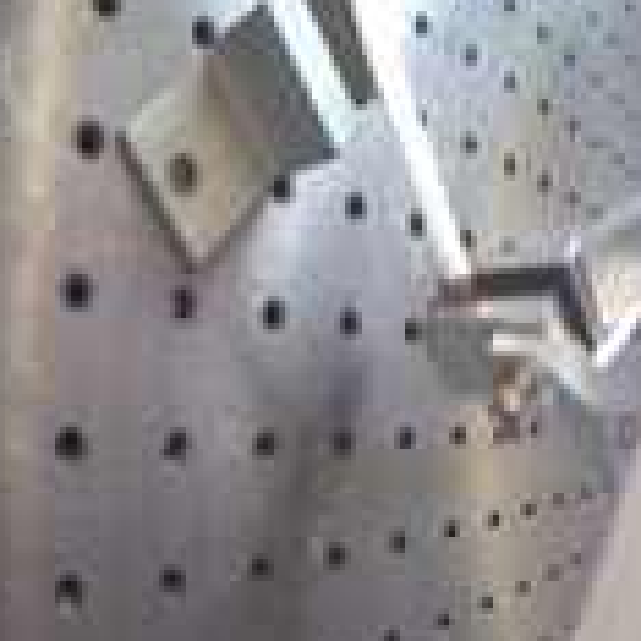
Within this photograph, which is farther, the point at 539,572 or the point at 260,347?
the point at 539,572

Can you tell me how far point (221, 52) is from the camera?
0.411 ft

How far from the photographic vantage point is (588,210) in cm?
24.0

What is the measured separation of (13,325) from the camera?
0.104 meters

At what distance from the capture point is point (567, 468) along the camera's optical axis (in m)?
0.231

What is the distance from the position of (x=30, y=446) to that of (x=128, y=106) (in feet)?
0.190

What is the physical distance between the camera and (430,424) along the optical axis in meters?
0.176

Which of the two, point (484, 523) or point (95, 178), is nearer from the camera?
point (95, 178)

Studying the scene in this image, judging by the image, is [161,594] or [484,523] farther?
[484,523]

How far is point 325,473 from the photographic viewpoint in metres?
0.152

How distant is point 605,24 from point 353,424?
21.8 cm

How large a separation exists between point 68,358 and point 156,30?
5.8 centimetres

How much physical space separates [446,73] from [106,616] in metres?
0.155

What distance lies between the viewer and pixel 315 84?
0.113 meters

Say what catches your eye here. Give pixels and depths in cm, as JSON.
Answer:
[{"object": "counter", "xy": [134, 490], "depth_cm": 12.0}]

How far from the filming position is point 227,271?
0.133m

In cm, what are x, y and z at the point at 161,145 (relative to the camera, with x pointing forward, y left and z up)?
(11.9, 3.4, 2.8)

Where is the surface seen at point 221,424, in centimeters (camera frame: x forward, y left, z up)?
(13.3, 2.3, -1.8)
